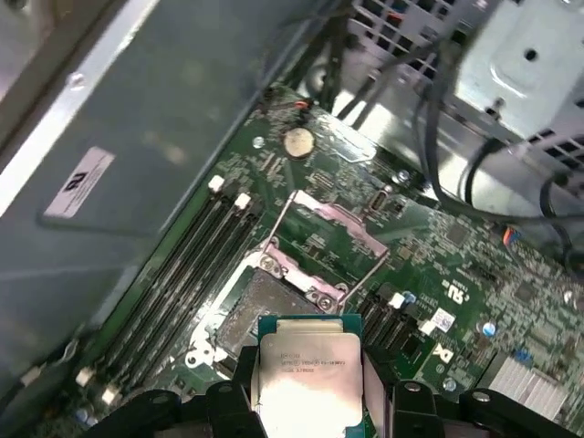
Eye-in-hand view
Which is nearer in depth, point column 252, row 384 or point column 497, row 280?
Point column 252, row 384.
How far do you reckon point column 286, row 164 is from point column 503, row 187? [millimetres] Roughly is fine.
About 156 mm apart.
How far back from the lens is point column 286, row 164? [millimetres] Roughly is fine.
I'd estimate 248 mm.
Give me the range from the camera to point column 422, row 284. [millimetres] Roughly is fine.
It's roughly 240 mm from the lens.
